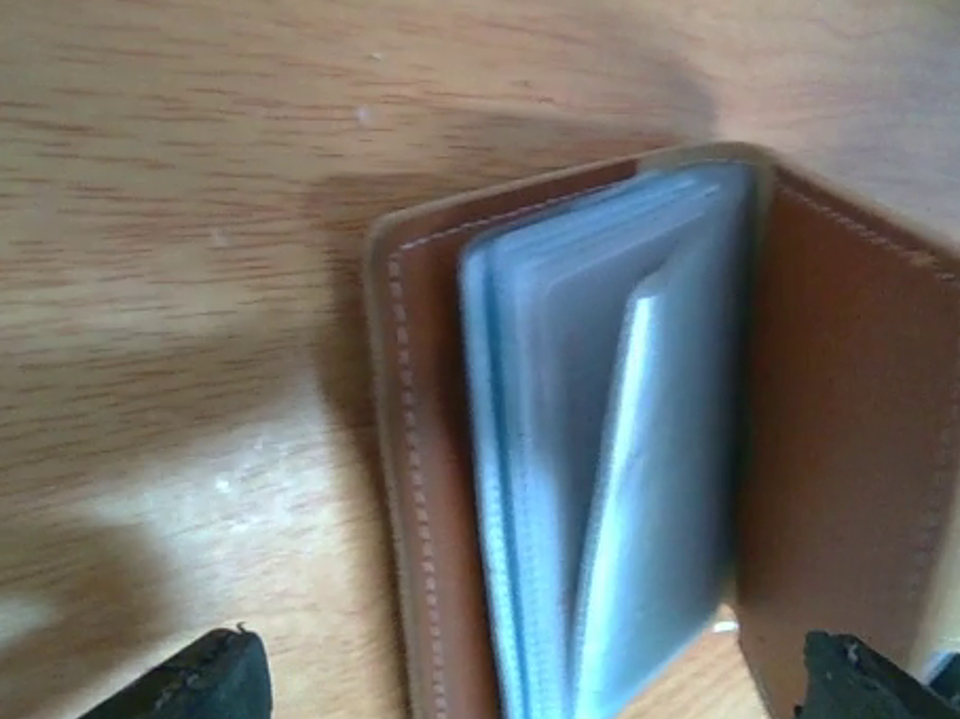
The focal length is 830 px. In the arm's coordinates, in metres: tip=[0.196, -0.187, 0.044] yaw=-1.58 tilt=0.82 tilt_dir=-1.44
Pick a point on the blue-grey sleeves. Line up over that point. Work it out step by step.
Blue-grey sleeves: pixel (607, 466)
Where the gripper would land: (350, 560)
Gap right in the picture ~ 0.025 m
Gap up in the picture ~ 0.015 m
Picture right, in the arm's axes = (cos(yaw), sin(yaw)) = (cos(-1.58), sin(-1.58)) = (-0.009, -1.000)
Picture up, in the arm's axes = (-sin(yaw), cos(yaw)) = (1.000, -0.009)
Move = gap right * picture right + gap up * picture up = 0.025 * (-0.009, -1.000) + 0.015 * (1.000, -0.009) = (0.015, -0.025) m
New position = tip + move = (0.196, -0.187) + (0.015, -0.025) = (0.211, -0.212) m
Length of the move = sqrt(0.015**2 + (-0.025)**2) = 0.029 m
Lined up before moving (within 0.02 m)? 0.029 >= 0.02, so no
